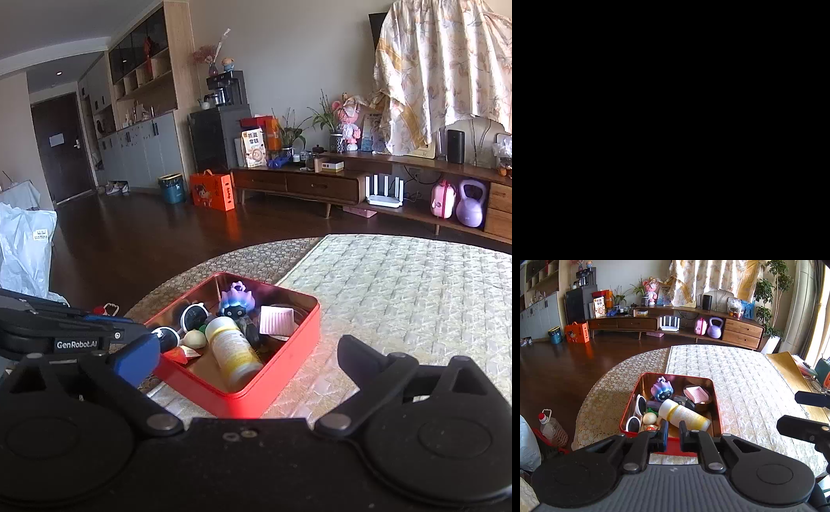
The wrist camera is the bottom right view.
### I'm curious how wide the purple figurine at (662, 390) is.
Close to 50 mm.

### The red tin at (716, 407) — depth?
Around 297 mm.

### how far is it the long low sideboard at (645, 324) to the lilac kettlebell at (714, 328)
Around 883 mm, point to point.

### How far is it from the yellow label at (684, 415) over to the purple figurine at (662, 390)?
About 88 mm apart.

